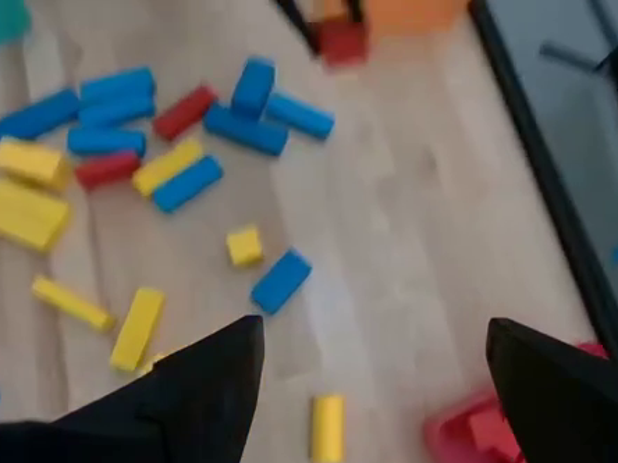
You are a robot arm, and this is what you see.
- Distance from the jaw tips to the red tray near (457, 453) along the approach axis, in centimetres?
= 24.3
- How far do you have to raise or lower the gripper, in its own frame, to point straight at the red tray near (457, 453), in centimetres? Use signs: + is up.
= -28.0
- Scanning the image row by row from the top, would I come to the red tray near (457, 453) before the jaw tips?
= no
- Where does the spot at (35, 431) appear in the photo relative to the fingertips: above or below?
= below
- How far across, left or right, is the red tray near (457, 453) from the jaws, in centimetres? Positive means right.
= 10.6
